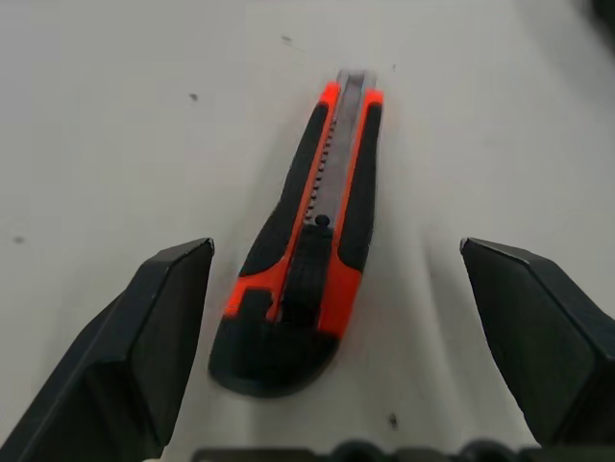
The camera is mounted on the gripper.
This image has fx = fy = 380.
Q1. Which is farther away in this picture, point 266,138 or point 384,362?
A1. point 266,138

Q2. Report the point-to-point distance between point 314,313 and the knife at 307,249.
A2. 2.1cm

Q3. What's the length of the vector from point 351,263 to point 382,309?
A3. 1.8cm

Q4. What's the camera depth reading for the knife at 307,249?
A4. 12.0cm

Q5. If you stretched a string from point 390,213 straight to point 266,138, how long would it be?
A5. 5.9cm

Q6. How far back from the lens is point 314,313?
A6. 10.9cm

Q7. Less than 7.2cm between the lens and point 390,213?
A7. no

